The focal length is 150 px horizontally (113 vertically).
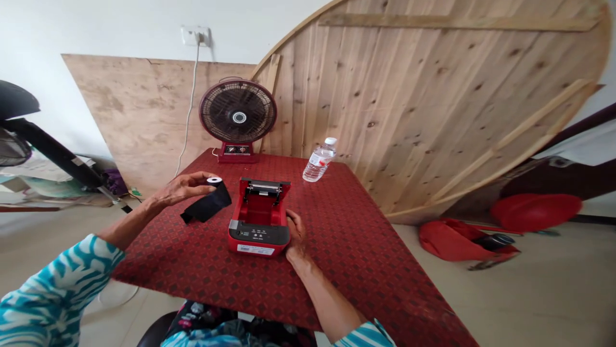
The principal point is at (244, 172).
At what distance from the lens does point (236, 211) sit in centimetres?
35.9

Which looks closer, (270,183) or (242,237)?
(242,237)

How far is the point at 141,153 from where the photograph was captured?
42.86 inches

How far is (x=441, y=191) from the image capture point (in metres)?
1.080

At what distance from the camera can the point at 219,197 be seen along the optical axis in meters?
0.306

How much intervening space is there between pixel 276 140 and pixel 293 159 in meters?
0.192

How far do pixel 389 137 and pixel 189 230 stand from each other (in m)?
1.123

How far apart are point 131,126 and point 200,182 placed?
97.6 centimetres

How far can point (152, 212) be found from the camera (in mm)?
282

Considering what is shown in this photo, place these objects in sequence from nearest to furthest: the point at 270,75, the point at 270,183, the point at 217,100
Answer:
the point at 270,183 → the point at 217,100 → the point at 270,75

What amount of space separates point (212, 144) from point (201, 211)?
730 millimetres

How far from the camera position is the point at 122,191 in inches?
52.84

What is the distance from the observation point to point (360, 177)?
3.256 ft

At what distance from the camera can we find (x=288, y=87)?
0.714m

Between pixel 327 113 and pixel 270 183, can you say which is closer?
pixel 270 183

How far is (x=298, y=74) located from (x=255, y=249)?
35.01 inches

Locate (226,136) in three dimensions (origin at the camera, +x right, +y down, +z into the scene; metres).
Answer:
(-0.076, -0.199, 0.650)

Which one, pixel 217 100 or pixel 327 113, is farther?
pixel 327 113

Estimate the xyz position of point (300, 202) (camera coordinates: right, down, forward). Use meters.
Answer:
(0.182, 0.134, 0.506)

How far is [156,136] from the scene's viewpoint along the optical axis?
0.999 m

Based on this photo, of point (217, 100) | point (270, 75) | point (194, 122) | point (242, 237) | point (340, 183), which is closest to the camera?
point (242, 237)

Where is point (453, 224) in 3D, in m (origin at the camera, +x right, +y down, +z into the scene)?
(1.566, 0.522, 1.160)

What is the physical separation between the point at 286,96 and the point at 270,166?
0.455 metres
